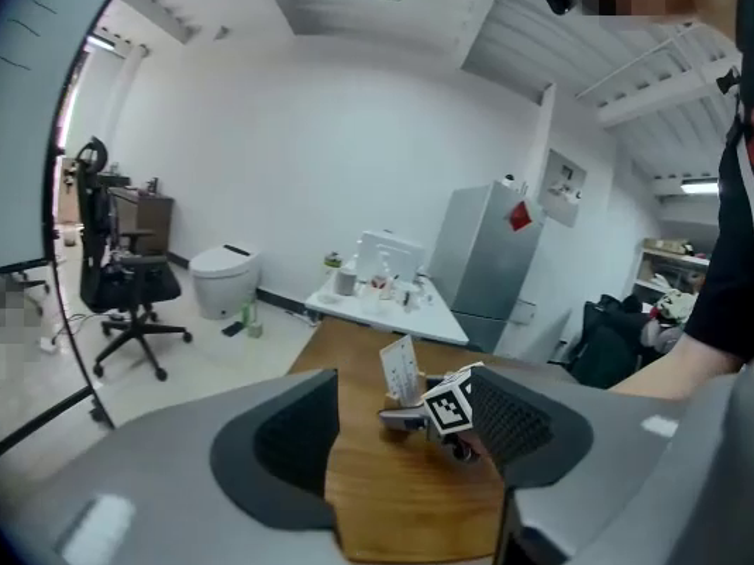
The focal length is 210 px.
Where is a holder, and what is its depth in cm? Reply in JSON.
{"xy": [398, 369], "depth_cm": 36.2}
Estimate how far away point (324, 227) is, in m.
1.752
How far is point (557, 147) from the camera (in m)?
1.521
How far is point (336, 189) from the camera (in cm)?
168.8
